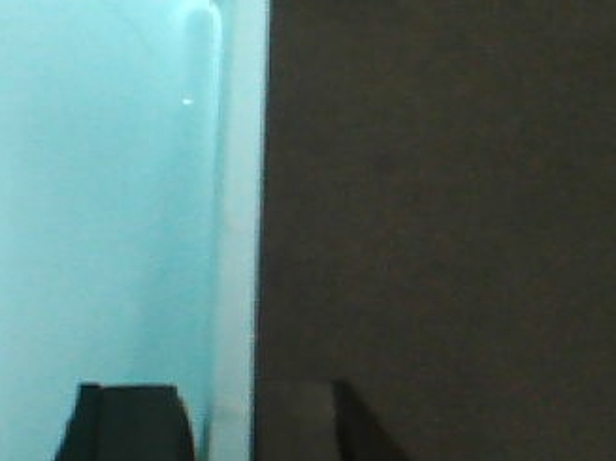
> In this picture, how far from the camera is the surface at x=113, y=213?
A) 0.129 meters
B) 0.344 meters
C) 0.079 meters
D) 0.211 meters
D
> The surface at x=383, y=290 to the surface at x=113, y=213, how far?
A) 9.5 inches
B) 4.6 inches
A
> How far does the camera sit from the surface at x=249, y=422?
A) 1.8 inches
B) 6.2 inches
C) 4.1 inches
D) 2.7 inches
C
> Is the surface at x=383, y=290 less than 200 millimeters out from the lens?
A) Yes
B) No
B
